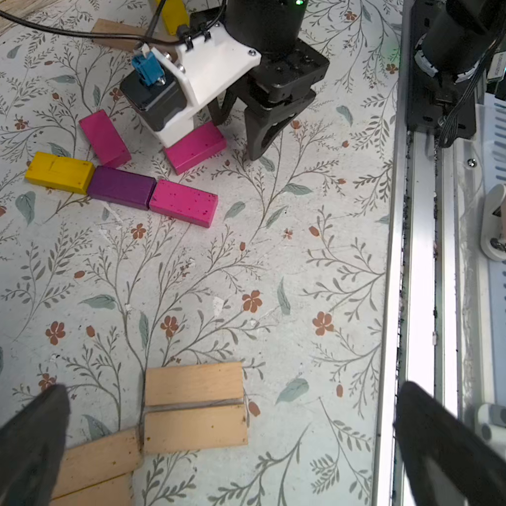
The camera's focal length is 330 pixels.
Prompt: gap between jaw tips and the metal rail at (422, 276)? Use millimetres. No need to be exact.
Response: 272 mm.

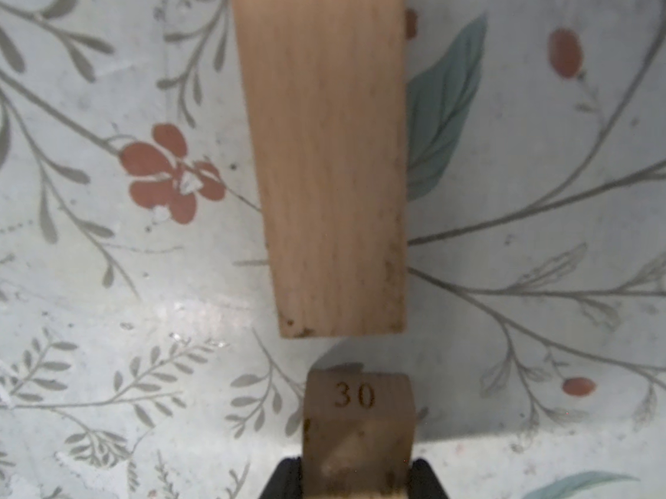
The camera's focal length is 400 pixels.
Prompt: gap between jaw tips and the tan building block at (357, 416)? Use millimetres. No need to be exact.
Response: 23 mm.

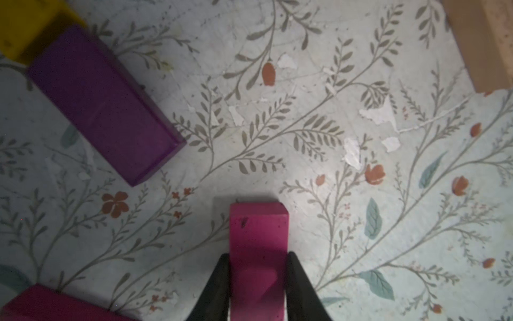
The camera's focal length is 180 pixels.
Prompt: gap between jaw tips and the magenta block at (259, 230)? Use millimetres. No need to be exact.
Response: 22 mm.

